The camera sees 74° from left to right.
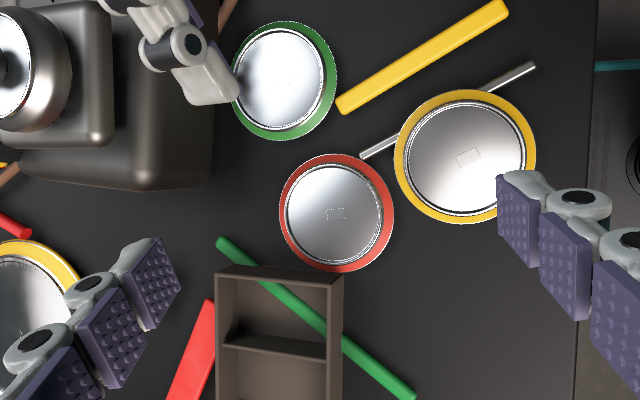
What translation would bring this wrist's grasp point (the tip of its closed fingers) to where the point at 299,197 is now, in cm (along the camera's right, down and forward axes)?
(-2.9, -1.5, 39.9)

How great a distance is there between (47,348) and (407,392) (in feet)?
1.665

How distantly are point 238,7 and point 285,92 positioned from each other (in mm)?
146

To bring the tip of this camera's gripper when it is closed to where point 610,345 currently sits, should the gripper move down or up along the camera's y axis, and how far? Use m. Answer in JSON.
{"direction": "down", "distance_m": 0.019}

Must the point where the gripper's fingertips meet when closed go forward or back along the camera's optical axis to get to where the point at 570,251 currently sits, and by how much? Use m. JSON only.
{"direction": "back", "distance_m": 0.052}

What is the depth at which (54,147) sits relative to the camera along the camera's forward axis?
0.454 m

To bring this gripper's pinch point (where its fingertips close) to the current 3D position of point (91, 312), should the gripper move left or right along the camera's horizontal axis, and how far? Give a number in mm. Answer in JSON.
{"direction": "left", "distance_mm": 64}

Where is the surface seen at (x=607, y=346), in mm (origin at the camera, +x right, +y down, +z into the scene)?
(61, 31, 90)

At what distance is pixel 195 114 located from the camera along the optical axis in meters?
0.538

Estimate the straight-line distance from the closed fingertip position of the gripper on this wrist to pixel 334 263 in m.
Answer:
0.394

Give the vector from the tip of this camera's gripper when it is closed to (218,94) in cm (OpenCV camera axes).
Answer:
(-4.4, -5.5, 2.1)

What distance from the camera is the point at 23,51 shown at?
1.264ft

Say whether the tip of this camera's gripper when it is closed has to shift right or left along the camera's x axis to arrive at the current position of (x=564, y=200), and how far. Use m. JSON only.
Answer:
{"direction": "right", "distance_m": 0.062}

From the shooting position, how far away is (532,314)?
0.490 m

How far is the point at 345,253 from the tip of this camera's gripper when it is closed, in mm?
390

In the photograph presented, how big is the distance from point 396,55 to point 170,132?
0.288m

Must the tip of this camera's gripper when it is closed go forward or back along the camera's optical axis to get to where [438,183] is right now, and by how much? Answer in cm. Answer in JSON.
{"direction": "forward", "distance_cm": 33.7}

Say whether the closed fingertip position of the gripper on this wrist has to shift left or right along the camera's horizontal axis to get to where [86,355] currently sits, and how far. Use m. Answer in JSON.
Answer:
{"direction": "left", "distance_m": 0.065}

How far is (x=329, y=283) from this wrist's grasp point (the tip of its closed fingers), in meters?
0.363

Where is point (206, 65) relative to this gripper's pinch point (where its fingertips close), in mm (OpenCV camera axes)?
(-47, -64, 15)
